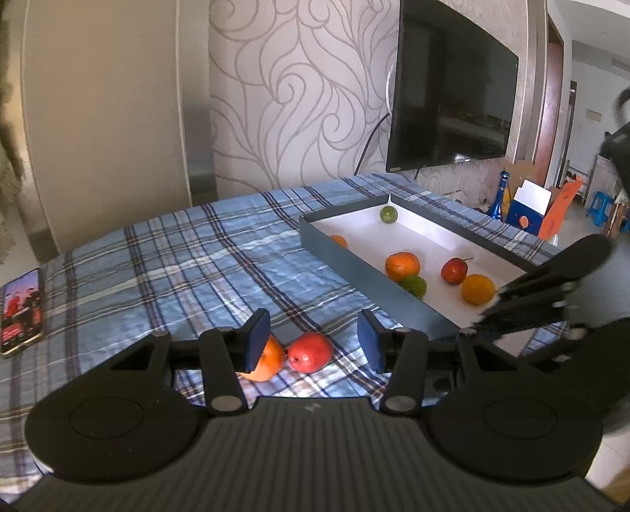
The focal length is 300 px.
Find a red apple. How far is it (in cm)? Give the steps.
Location: (311, 351)
Edges: (289, 365), (330, 342)
Apparent span = √((330 − 289)² + (365 − 342)²) = 47 px
True span ≈ 3.6 cm
Distance from the camera = focal length × true span / apparent span = 300 × 3.6 / 47 = 23.0 cm
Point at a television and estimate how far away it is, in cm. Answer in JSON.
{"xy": [449, 91], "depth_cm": 74.2}
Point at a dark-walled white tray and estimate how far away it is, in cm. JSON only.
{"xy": [347, 268], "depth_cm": 31.6}
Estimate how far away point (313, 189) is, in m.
0.539
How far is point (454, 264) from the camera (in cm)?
30.6
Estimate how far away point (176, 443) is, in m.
0.043
